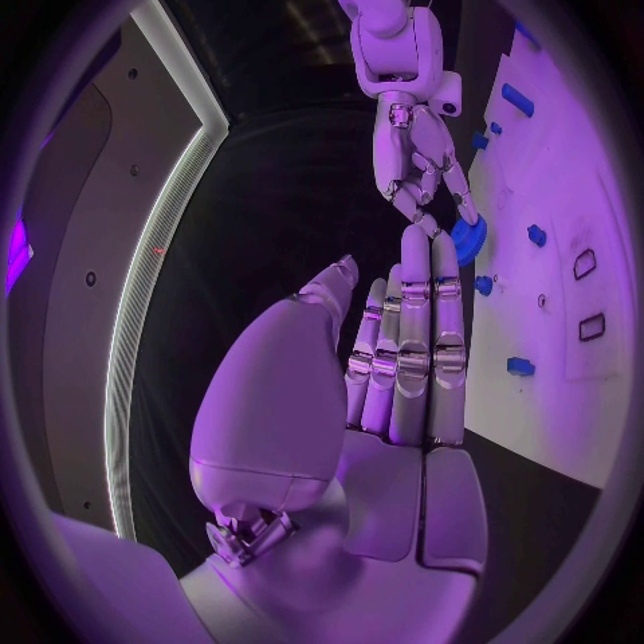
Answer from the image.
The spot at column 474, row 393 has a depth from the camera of 18cm.
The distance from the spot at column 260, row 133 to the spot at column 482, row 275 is 135cm.
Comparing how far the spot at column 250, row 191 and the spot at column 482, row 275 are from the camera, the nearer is the spot at column 482, row 275.
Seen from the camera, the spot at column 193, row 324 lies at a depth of 74cm.
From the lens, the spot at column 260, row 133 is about 92cm away.
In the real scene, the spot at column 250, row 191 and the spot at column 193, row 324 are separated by 60cm, point to point.
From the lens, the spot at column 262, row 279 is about 69cm away.
